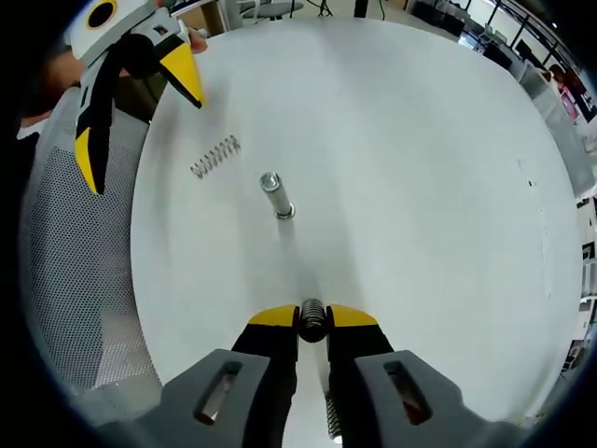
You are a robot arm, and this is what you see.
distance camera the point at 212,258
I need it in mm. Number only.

149

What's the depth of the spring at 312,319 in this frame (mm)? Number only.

100

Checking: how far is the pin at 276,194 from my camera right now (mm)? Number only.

110

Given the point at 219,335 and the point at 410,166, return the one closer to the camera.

point at 219,335

